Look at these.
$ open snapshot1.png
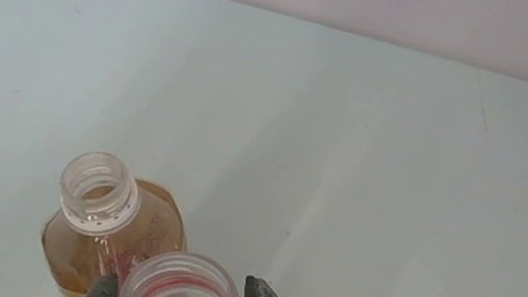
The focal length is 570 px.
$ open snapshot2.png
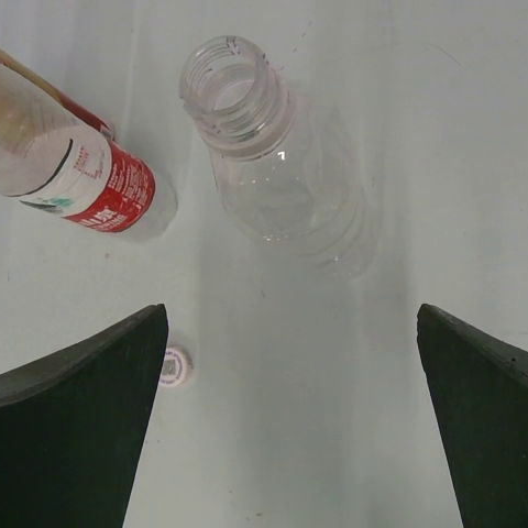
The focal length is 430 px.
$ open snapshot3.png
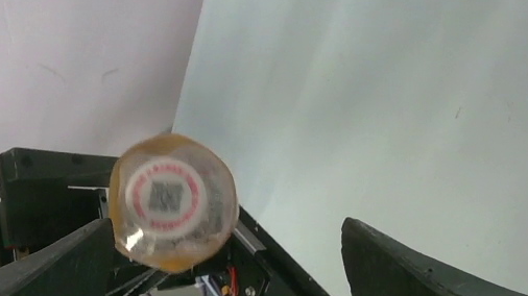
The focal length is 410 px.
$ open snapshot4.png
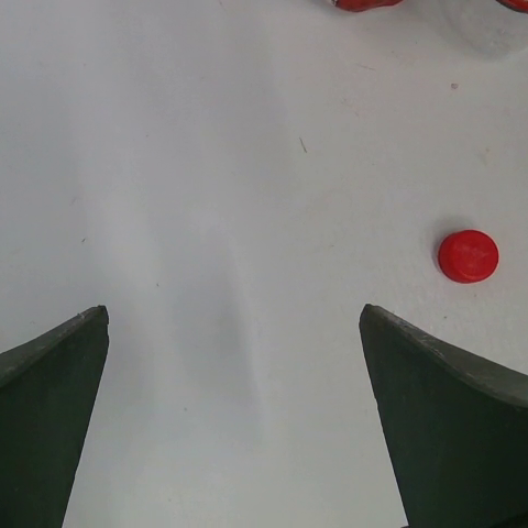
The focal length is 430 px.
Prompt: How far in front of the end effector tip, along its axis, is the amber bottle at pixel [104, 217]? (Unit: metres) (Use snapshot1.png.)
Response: That'd be 0.06 m.

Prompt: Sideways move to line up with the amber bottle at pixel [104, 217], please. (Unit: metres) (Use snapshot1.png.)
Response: It's 0.03 m left.

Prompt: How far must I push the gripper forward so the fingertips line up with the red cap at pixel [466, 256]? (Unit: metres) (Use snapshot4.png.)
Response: Close to 0.08 m.

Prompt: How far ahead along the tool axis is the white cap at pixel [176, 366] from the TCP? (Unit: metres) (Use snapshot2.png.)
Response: Approx. 0.06 m.

